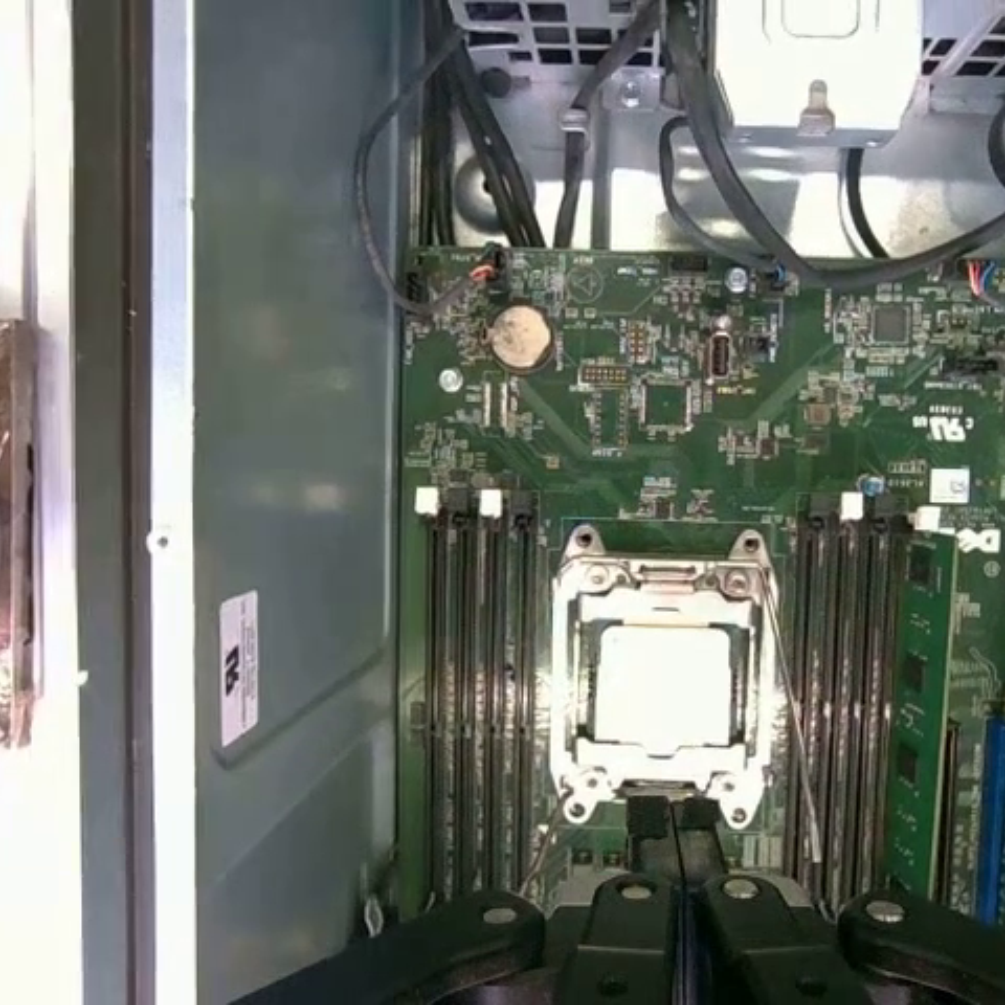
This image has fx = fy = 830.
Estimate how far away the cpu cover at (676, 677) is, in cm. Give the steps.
Actual size ≈ 8.0 cm
Edge pixels: (551, 673), (785, 682)
Size in pixels = √((785 - 551)² + (682 - 673)²) = 234 px
Distance from the camera = focal length × actual size / size in pixels = 830 × 8.0 / 234 = 28.4 cm
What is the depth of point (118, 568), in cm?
13.2
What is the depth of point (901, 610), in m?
0.27
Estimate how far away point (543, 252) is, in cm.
27.7
